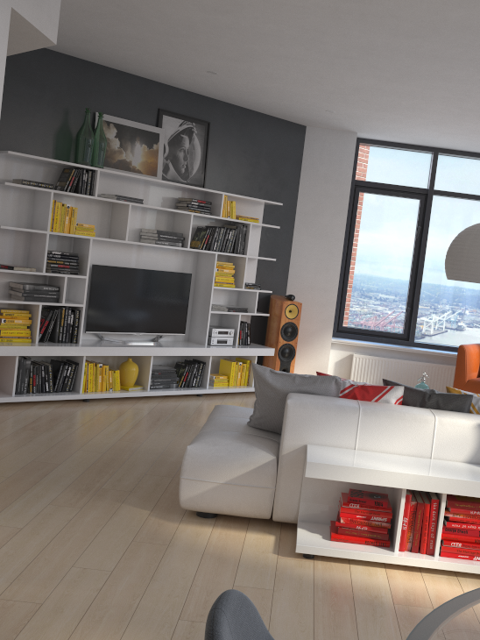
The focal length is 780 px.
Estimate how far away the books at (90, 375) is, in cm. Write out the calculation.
Endpoints: (91, 361), (88, 393)
Real size ~ 28.5 cm
Size in the image = sqrt((91 - 88)**2 + (393 - 361)**2) = 32 px
Distance from the camera = focal length * real size / size in the image = 780 * 28.5 / 32 = 694.7 cm
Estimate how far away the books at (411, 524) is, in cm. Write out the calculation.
Endpoints: (415, 491), (408, 551)
Real size ~ 31.3 cm
Size in the image = sqrt((415 - 408)**2 + (551 - 491)**2) = 60 px
Distance from the camera = focal length * real size / size in the image = 780 * 31.3 / 60 = 406.9 cm
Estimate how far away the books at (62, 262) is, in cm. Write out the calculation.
Endpoints: (46, 261), (79, 263)
Real size ~ 28.2 cm
Size in the image = sqrt((79 - 46)**2 + (263 - 261)**2) = 33 px
Distance from the camera = focal length * real size / size in the image = 780 * 28.2 / 33 = 666.5 cm
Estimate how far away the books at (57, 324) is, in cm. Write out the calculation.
Endpoints: (62, 306), (57, 342)
Real size ~ 31.9 cm
Size in the image = sqrt((62 - 57)**2 + (342 - 306)**2) = 36 px
Distance from the camera = focal length * real size / size in the image = 780 * 31.9 / 36 = 691.2 cm
